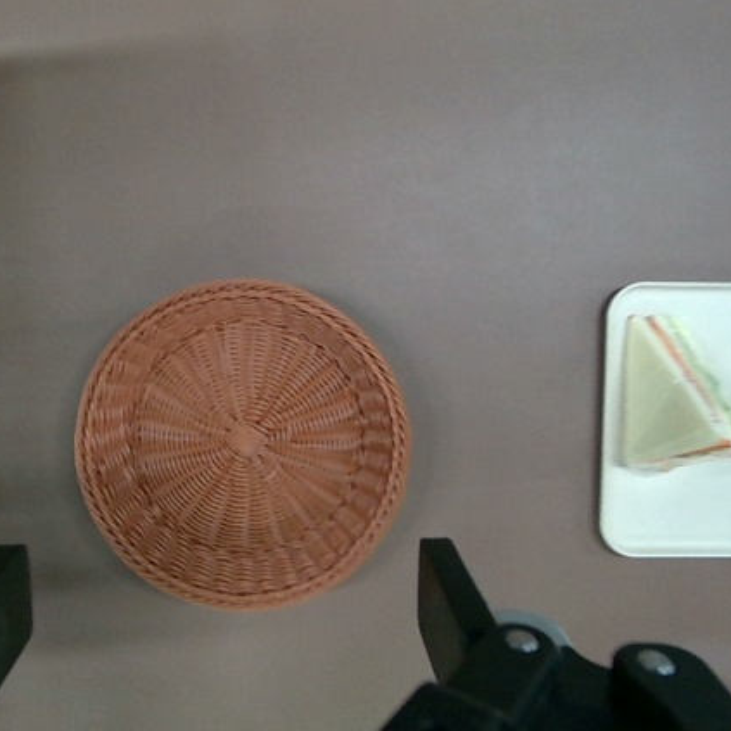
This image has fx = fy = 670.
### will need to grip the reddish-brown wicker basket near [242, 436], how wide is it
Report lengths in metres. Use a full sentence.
The breadth of the reddish-brown wicker basket near [242, 436] is about 0.290 m.

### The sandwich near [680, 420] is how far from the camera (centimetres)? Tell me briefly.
The depth of the sandwich near [680, 420] is 57.2 cm.

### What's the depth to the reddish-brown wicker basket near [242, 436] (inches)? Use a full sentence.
From where the picture was taken, the reddish-brown wicker basket near [242, 436] is about 24.7 in away.

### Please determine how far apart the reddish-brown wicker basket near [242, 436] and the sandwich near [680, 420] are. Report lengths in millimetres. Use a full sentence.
The distance separating the reddish-brown wicker basket near [242, 436] and the sandwich near [680, 420] is roughly 386 mm.

